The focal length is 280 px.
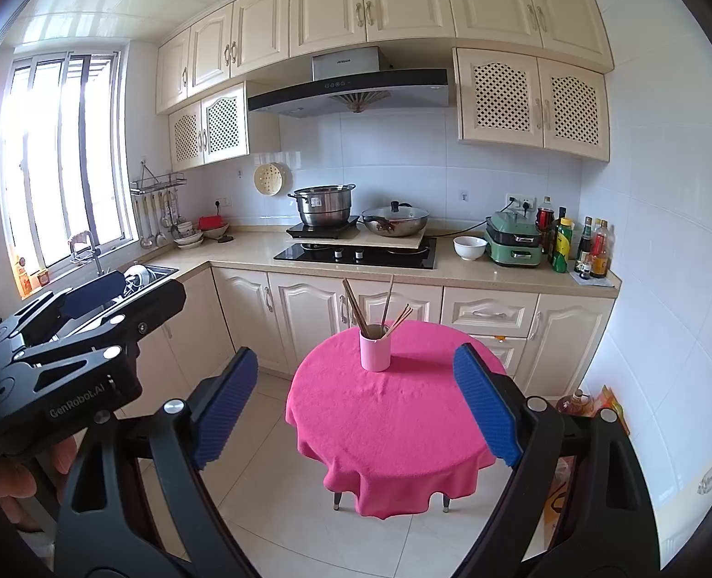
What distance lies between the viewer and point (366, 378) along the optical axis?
717 mm

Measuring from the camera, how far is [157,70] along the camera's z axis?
3.693 feet

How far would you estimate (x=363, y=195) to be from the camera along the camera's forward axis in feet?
5.24

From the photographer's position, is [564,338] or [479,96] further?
[564,338]

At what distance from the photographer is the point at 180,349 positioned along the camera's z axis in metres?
1.25

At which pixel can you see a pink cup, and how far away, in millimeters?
(375, 353), 712 millimeters

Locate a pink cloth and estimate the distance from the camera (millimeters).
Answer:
[396,415], 597 millimeters

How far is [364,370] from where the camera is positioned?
74.7 cm

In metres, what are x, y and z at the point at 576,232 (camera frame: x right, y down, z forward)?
(1.034, -0.244, 1.004)

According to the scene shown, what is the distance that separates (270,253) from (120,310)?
1399 mm

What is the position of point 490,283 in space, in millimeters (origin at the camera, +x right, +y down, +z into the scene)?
(519, -17, 1009)

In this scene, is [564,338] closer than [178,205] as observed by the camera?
Yes

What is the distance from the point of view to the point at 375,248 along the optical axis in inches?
53.13

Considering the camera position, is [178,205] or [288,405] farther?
[178,205]

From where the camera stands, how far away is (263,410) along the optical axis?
4.706ft

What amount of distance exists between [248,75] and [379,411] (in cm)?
159.9

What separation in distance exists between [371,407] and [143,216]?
5.850 ft

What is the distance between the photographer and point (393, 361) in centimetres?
77.4

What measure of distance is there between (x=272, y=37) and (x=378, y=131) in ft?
2.61
